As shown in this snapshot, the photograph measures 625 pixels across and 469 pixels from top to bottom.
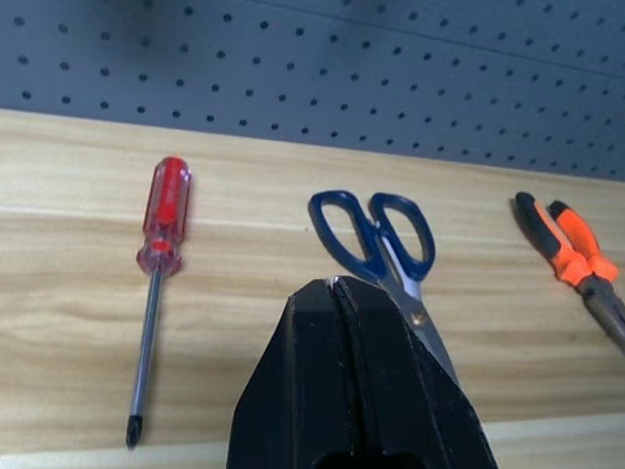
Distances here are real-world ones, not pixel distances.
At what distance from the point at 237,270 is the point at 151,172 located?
9.7 cm

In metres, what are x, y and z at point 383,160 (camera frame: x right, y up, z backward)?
(0.057, 0.060, -0.424)

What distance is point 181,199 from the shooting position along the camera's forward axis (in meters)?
0.294

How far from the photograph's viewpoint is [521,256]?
367 mm

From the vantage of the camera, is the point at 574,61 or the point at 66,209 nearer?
the point at 66,209

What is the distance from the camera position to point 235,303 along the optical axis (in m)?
0.263

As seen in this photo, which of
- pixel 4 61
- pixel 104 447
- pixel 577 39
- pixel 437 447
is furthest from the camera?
pixel 577 39

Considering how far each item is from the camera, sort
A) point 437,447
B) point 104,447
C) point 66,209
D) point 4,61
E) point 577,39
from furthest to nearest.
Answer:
point 577,39
point 4,61
point 66,209
point 104,447
point 437,447

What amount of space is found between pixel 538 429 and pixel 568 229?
0.655 feet

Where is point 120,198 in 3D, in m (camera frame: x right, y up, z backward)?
(-0.115, 0.022, -0.300)

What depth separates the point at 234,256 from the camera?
0.953 feet

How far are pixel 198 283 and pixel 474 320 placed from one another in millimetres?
161

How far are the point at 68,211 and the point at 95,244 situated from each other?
0.030m

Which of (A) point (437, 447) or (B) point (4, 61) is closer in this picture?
(A) point (437, 447)

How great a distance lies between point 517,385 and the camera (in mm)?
275

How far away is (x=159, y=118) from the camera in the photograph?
1.218ft

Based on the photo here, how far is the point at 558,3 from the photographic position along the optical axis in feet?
1.237

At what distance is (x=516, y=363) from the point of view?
0.939 ft

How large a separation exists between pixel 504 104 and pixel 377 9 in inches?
5.63

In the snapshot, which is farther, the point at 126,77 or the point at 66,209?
the point at 126,77

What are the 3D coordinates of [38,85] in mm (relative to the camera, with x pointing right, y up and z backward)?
(-188, 103, -341)

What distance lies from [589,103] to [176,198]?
36.0cm

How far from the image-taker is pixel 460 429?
0.213 ft
